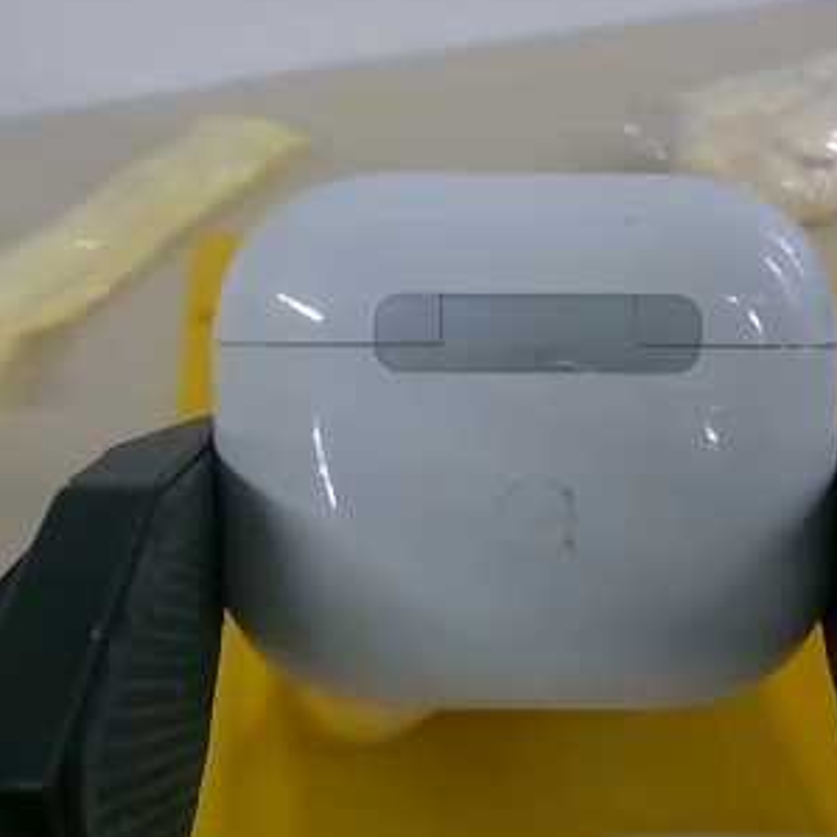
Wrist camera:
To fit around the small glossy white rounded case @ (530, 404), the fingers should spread 50 mm.
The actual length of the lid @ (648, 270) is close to 48 mm.
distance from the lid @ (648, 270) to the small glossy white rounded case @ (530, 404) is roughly 14 mm
